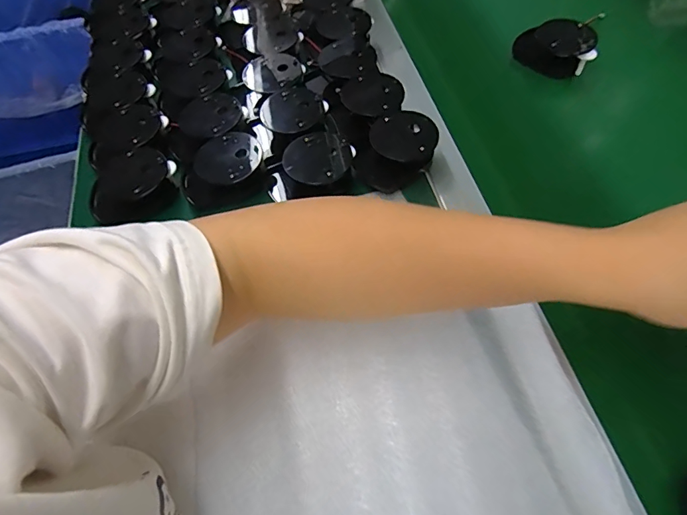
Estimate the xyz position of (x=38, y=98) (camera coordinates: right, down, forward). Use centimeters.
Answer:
(-66.6, -34.7, 95.0)

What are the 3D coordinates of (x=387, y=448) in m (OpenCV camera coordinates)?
(0.030, 0.128, 0.291)

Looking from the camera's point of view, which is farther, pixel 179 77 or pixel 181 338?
pixel 179 77

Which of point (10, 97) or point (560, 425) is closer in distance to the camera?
point (560, 425)

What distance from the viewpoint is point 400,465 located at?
285 mm

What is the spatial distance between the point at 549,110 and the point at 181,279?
1042mm

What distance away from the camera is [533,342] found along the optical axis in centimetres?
32.8

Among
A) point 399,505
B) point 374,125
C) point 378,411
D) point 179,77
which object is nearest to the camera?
point 399,505

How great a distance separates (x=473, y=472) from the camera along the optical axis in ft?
0.912

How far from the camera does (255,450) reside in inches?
11.66

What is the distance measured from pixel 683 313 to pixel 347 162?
276mm

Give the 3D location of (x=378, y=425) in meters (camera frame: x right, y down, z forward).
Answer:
(0.024, 0.115, 0.299)

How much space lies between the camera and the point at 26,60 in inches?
35.57

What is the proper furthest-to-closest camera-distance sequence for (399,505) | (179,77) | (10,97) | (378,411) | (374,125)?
(10,97) → (179,77) → (374,125) → (378,411) → (399,505)

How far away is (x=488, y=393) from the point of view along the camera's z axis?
1.005 ft

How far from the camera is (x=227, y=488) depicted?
0.924ft

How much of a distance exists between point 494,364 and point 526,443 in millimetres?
55

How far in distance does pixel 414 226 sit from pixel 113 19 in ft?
1.710

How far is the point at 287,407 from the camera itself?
1.024 feet

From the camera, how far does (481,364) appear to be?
0.318m

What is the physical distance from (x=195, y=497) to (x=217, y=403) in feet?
0.197

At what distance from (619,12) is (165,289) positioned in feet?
3.527

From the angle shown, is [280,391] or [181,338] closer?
[181,338]
